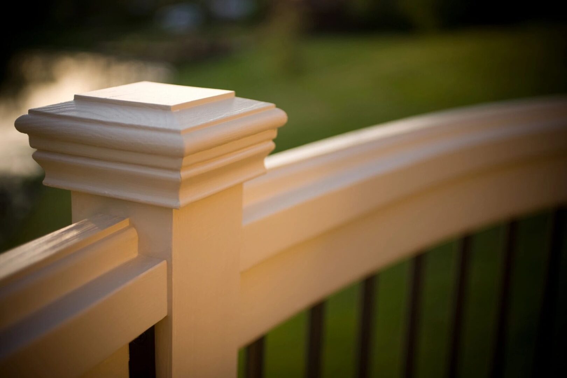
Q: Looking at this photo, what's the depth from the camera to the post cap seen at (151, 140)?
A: 70.4 cm or so.
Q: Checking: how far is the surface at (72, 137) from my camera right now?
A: Looks like 73.0 cm.
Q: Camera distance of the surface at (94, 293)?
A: 70.0 cm, roughly.
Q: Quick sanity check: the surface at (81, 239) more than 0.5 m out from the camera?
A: yes
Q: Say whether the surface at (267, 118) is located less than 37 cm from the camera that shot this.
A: no
